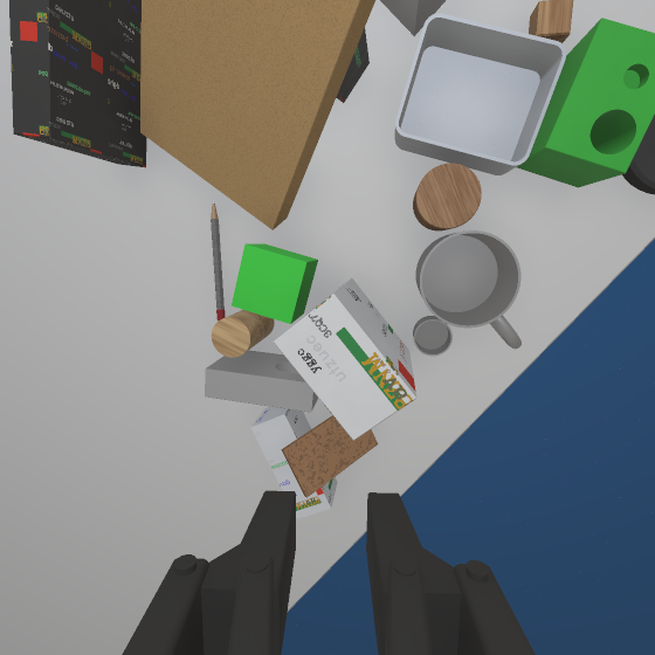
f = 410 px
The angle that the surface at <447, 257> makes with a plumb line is 90°.
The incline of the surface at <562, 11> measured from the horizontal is 0°.
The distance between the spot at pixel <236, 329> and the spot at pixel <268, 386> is 2 inches.
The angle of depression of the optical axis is 75°.
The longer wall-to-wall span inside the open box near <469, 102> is 4 inches.
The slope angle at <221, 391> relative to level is 0°.
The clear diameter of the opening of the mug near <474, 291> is 3 inches.
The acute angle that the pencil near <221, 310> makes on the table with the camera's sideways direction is 89°.
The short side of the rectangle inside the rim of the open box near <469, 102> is 3 inches.
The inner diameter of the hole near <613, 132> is 1 inch.
